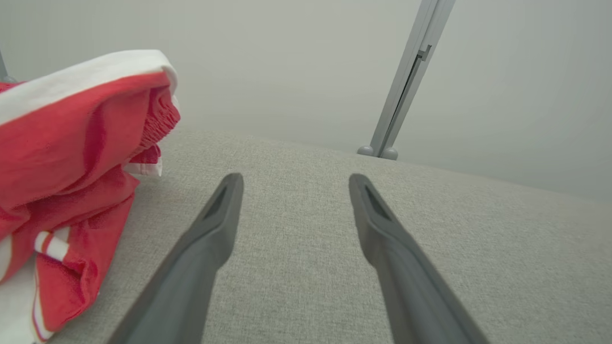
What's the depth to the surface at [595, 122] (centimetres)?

Roughly 64.5 centimetres from the viewpoint.

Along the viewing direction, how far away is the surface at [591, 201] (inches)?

Looks like 16.9 inches.

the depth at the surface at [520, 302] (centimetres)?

23.4 centimetres.

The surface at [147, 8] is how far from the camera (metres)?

0.576 metres from the camera.

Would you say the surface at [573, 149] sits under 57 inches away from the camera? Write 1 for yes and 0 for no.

1

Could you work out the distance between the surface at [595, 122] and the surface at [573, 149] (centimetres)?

Roughly 8.1 centimetres in a straight line.

